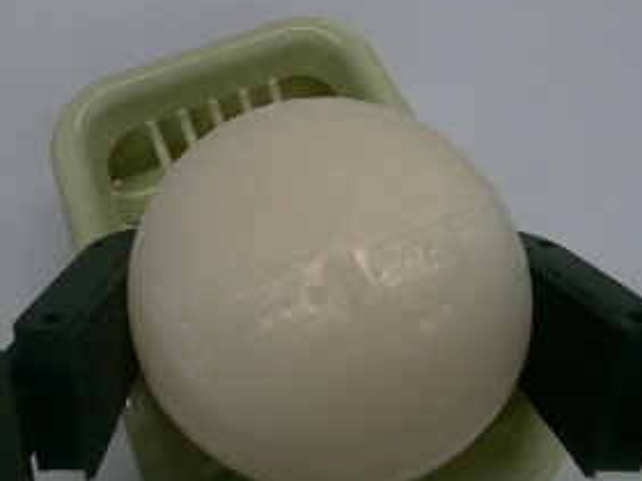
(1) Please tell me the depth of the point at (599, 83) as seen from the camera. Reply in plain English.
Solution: The scene depth at the point at (599, 83) is 17.2 centimeters.
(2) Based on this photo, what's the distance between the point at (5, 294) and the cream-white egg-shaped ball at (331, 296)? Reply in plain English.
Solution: Between the point at (5, 294) and the cream-white egg-shaped ball at (331, 296), the distance is 11.1 centimeters.
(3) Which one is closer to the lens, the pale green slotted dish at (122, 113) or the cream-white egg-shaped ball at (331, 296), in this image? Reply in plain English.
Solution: Of the pale green slotted dish at (122, 113) and the cream-white egg-shaped ball at (331, 296), the camera is closer to the cream-white egg-shaped ball.
